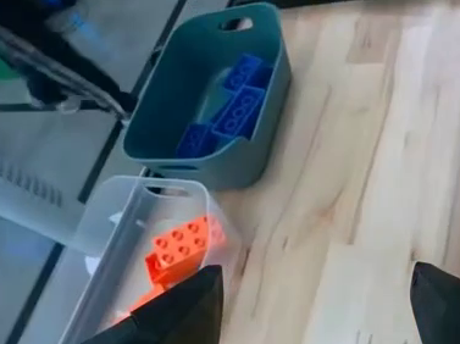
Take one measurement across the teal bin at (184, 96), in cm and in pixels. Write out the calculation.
Physical size: about 15.9 cm
Edge pixels: (153, 72), (281, 109)
Apparent size = sqrt((281 - 153)^2 + (109 - 72)^2) = 133 px
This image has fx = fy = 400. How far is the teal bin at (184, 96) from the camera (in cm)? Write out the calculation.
Depth = focal length * physical size / apparent size = 400 * 15.9 / 133 = 47.8 cm
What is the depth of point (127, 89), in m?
2.220
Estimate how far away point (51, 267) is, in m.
1.818
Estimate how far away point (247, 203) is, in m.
0.423
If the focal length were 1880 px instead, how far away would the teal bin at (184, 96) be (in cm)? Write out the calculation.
Depth = focal length * physical size / apparent size = 1880 * 15.9 / 133 = 224.8 cm
